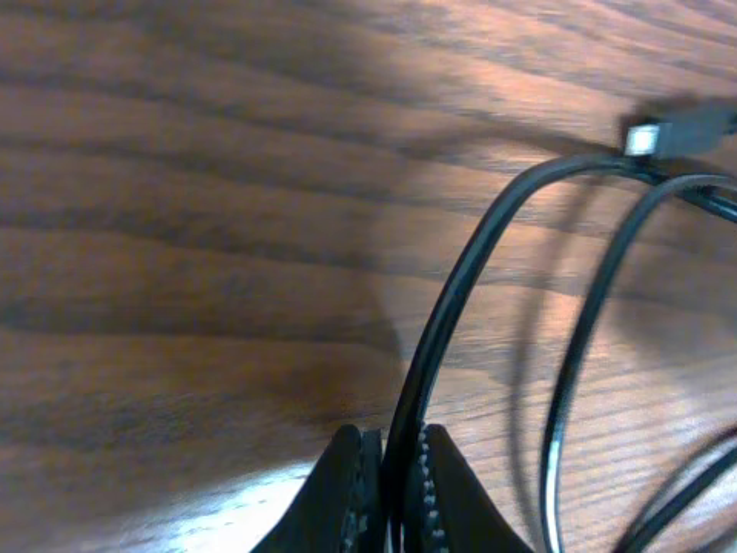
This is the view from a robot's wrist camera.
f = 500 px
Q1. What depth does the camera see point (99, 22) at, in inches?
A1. 3.1 inches

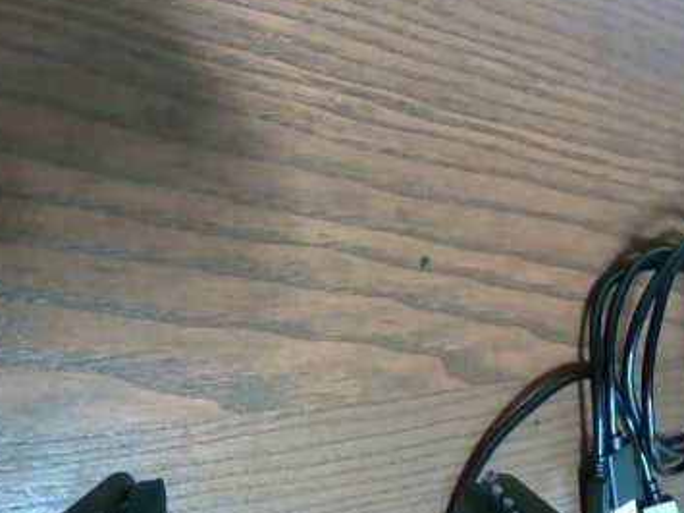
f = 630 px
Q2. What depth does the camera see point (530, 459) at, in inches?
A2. 9.3 inches

